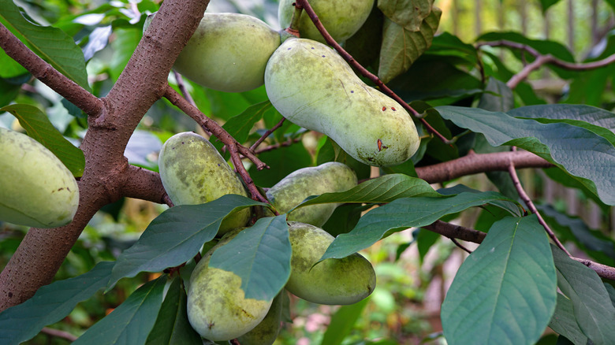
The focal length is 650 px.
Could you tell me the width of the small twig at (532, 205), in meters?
0.005 m
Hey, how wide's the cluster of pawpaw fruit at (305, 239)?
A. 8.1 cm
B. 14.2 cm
B
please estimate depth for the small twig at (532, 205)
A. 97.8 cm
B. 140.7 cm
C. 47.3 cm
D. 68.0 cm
C
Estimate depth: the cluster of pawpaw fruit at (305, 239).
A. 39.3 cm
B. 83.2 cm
A
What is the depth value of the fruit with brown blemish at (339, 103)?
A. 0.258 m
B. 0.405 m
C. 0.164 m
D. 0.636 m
B
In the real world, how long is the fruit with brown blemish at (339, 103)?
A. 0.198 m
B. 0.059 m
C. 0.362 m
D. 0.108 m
D
